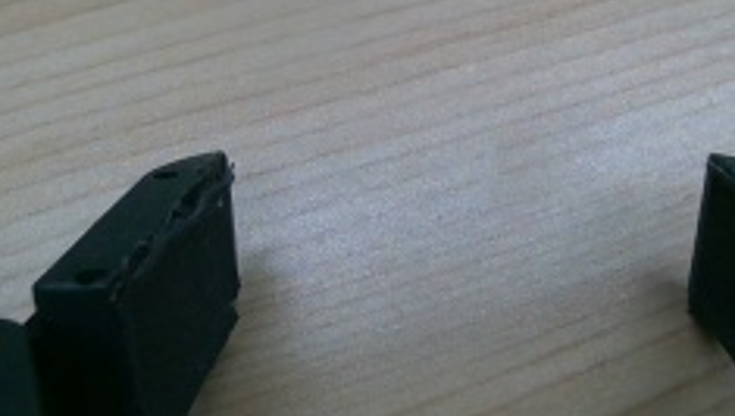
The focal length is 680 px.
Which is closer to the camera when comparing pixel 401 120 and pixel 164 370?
pixel 164 370

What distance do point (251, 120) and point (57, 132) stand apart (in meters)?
0.034

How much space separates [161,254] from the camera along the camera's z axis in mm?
70

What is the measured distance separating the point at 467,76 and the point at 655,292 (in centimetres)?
4.9

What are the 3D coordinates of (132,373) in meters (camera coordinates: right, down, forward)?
(-0.022, 0.015, 0.066)

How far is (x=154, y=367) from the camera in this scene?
7.0 cm

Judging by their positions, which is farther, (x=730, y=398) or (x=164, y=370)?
(x=730, y=398)

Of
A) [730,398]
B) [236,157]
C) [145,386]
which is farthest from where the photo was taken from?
[236,157]

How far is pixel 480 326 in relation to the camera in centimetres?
10.3

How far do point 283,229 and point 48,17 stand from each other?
0.067m

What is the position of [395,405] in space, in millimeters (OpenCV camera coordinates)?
(4, 28, 99)

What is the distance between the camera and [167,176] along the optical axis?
0.276 ft

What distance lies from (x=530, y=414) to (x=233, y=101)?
7.2cm

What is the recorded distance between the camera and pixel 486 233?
110 mm

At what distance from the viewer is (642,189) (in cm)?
11.2

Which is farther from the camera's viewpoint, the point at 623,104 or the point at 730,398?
the point at 623,104

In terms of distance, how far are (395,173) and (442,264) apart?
18mm

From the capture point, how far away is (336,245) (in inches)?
4.33

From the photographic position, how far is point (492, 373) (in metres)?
0.100

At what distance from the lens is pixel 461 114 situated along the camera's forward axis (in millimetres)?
119

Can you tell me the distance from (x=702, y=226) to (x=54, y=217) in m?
0.099

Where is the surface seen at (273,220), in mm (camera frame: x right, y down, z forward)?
(-15, 2, 112)

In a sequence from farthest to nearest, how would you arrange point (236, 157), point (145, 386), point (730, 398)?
point (236, 157) → point (730, 398) → point (145, 386)
